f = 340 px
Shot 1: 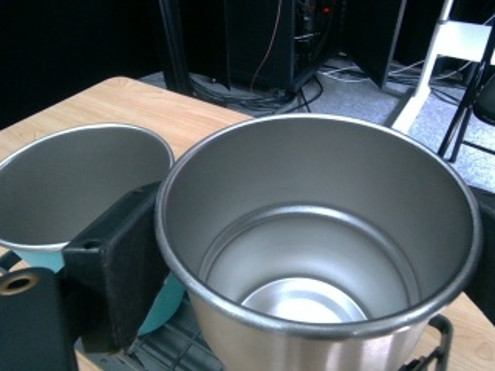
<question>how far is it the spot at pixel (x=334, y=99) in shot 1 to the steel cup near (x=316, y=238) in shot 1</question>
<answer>about 5.7 feet</answer>
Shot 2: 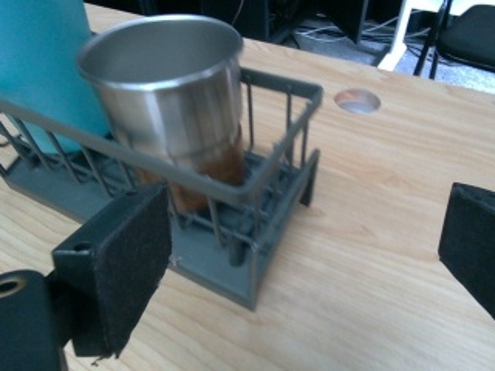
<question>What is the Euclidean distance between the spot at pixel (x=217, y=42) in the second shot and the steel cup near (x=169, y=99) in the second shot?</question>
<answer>about 0.2 feet</answer>
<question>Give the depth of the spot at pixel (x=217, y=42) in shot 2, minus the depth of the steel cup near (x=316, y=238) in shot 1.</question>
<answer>0.2 feet</answer>
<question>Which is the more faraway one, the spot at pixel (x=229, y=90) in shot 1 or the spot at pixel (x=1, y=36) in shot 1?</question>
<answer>the spot at pixel (x=229, y=90) in shot 1</answer>
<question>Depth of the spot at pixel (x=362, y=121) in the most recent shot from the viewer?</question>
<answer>about 1.1 feet</answer>
